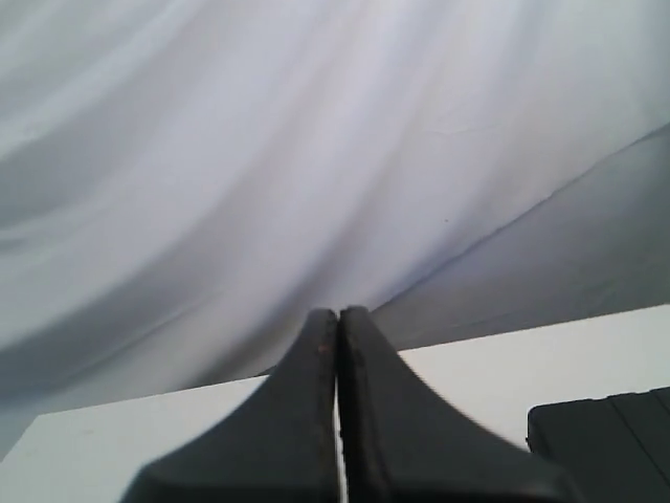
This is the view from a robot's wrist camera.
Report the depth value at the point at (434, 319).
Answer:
About 0.993 metres
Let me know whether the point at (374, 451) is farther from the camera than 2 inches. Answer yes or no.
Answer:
Yes
